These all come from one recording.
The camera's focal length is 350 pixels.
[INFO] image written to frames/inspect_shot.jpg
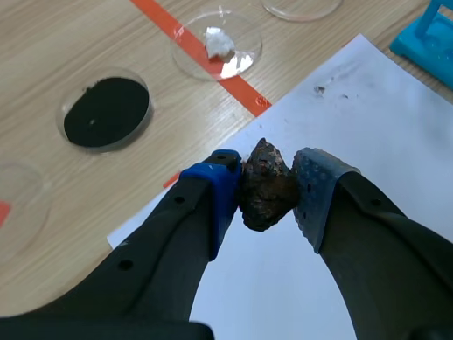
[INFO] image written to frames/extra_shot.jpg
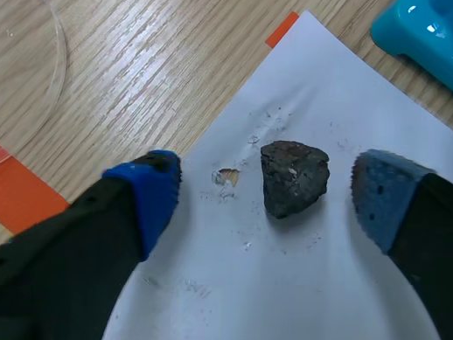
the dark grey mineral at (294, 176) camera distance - 11.2 centimetres
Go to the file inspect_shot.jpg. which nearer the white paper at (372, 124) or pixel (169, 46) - the white paper at (372, 124)
